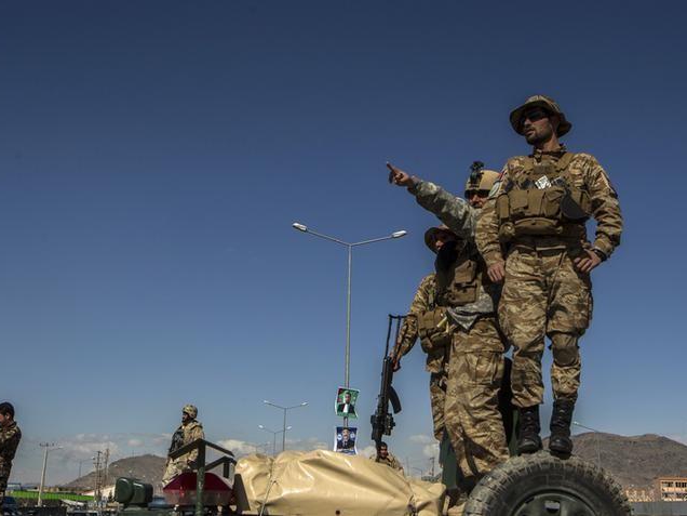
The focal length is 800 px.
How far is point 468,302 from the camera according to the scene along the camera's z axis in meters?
5.83

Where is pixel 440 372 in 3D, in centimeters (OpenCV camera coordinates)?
(91, 108, 759)

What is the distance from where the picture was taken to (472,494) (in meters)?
4.08

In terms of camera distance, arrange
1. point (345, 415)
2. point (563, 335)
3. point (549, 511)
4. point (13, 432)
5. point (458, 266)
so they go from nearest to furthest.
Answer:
1. point (549, 511)
2. point (563, 335)
3. point (458, 266)
4. point (13, 432)
5. point (345, 415)

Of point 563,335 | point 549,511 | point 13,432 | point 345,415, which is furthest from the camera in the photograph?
point 345,415

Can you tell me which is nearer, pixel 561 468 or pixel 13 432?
pixel 561 468

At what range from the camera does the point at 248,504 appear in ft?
14.0

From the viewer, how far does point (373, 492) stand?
4.30 meters

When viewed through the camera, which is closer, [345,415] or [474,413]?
[474,413]

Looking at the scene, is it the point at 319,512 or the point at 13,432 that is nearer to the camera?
the point at 319,512

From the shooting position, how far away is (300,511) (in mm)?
4243

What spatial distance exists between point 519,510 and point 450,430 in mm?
1381

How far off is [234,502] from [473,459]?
168 centimetres

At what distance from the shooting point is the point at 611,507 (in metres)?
4.00

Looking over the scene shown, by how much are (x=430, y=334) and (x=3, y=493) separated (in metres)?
5.71

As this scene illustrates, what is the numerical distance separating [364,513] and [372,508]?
0.16 ft

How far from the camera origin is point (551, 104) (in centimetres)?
541

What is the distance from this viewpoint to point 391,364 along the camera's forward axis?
9.43m

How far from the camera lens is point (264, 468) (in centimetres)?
440

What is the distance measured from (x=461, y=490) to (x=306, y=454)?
4.82 ft

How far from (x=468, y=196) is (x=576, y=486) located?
3.09m

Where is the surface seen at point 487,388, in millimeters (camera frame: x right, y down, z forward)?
(955, 865, 5315)

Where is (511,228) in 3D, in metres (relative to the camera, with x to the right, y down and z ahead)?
(1.09, -0.19, 5.20)
